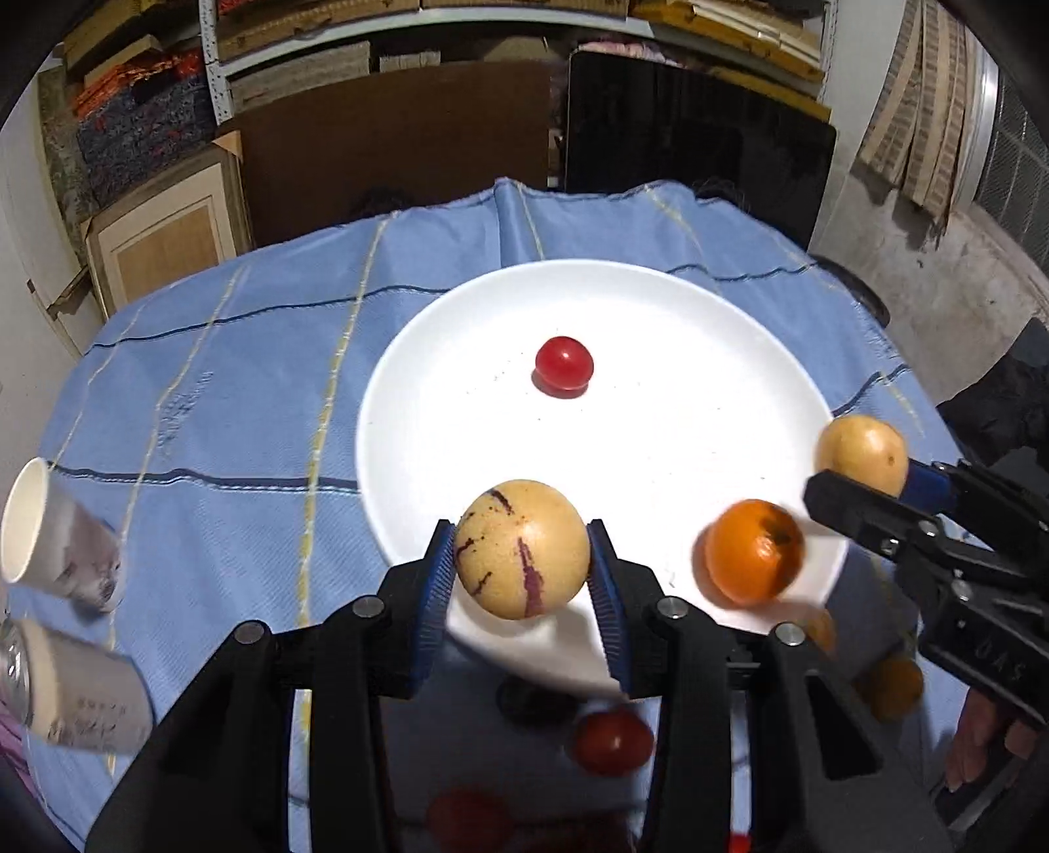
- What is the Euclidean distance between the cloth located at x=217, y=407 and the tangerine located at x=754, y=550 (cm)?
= 32
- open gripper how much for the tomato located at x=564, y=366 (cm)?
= 3
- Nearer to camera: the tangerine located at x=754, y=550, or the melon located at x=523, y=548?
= melon
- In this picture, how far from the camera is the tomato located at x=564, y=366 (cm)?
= 21
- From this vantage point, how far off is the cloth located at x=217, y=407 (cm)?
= 22
